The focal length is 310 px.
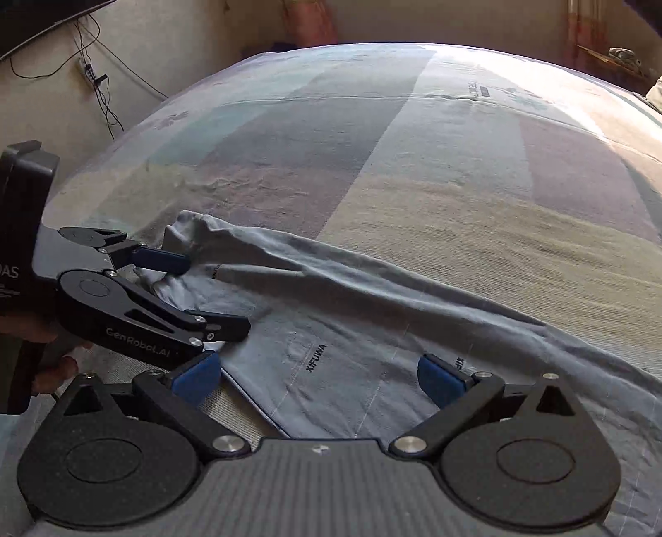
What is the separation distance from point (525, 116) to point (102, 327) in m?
0.535

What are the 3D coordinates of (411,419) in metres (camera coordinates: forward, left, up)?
(0.153, -0.049, -0.074)

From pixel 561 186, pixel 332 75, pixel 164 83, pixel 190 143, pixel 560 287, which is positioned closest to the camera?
pixel 560 287

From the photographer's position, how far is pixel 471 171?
0.878 ft

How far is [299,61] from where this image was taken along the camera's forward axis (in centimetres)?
76.4

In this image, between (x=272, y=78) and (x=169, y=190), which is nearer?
(x=169, y=190)

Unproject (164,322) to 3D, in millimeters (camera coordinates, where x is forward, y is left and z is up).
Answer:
(149, 85, -21)

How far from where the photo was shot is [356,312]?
199 millimetres

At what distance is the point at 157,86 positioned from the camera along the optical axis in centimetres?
130.1

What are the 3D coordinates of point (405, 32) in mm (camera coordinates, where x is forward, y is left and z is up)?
(1447, -536, 1636)

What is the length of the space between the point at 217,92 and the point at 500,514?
931 millimetres

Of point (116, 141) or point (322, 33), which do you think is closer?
point (116, 141)

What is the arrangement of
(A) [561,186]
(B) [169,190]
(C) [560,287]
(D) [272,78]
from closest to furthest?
(C) [560,287] → (A) [561,186] → (B) [169,190] → (D) [272,78]

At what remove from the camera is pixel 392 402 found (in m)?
0.161

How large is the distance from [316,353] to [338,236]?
0.101 m

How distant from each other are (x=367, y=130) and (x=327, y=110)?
11.3cm

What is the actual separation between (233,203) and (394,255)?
0.587ft

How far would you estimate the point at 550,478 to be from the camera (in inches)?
1.38

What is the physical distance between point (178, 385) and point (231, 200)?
25.3 cm

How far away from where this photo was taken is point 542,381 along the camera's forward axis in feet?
0.249

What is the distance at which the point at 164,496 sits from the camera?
0.036 m

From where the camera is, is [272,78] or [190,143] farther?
[272,78]

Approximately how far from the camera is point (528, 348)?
16.0 cm
